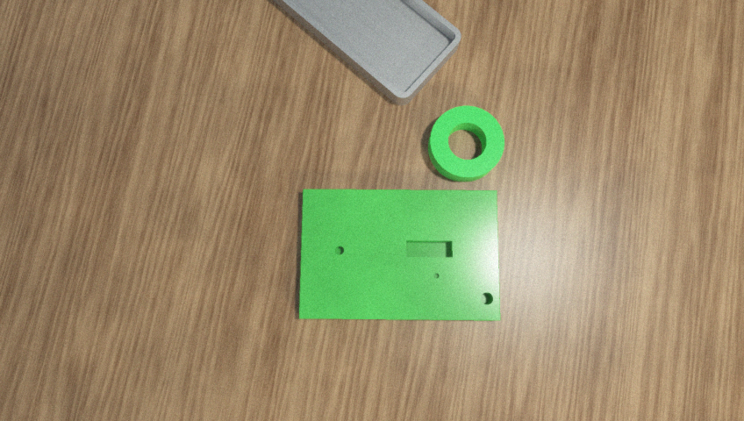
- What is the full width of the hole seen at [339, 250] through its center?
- Approximately 0.7 cm.
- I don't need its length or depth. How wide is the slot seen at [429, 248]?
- Approximately 1.3 cm.
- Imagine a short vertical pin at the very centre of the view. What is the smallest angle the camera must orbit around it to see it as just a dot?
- Approximately 9 degrees.
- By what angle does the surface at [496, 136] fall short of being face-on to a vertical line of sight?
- Approximately 0 degrees.
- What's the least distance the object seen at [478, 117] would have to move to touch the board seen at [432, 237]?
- Approximately 1.0 cm.
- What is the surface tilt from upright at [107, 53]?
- Approximately 90 degrees.
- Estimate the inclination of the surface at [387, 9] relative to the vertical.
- Approximately 90 degrees.
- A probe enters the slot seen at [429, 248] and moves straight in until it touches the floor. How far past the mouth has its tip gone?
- Approximately 1.2 cm.
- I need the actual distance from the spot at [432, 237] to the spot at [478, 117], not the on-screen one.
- Approximately 10.7 cm.
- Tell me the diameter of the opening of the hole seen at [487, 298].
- Approximately 1.0 cm.
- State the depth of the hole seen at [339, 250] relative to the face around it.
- Approximately 0.9 cm.
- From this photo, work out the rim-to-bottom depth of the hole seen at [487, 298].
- Approximately 1.2 cm.
